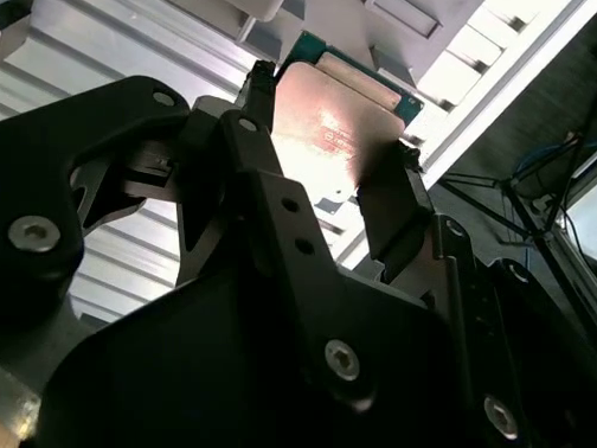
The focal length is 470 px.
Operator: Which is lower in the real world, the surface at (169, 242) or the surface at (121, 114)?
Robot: surface at (169, 242)
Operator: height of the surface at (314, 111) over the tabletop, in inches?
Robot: 8.8
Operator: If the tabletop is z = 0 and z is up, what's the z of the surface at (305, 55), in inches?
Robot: 8.7
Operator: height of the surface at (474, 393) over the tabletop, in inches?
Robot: 12.3
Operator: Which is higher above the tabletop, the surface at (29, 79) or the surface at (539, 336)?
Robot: surface at (539, 336)
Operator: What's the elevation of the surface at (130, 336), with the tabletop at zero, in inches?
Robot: 12.3
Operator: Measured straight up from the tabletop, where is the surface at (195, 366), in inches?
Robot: 12.4
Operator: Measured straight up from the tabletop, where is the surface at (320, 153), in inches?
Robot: 8.8
